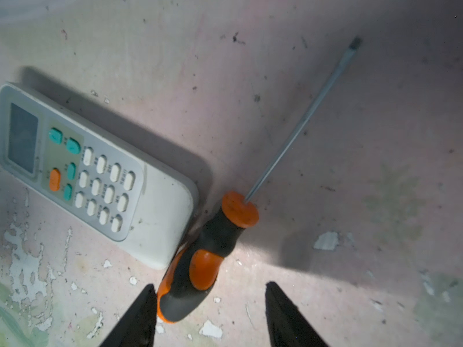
The off-center distance of the white plastic remote control from the gripper centerline is 5.4 centimeters left.
In the gripper's frame, the white plastic remote control sits relative to its pointing line, up or down, at 3.8 centimeters up.
The alignment correction needed for the screwdriver in the gripper's own frame is 1.0 centimeters left and 0.1 centimeters up.
The screwdriver sits 9.8 centimeters from the camera.
The depth of the white plastic remote control is 10.8 centimeters.
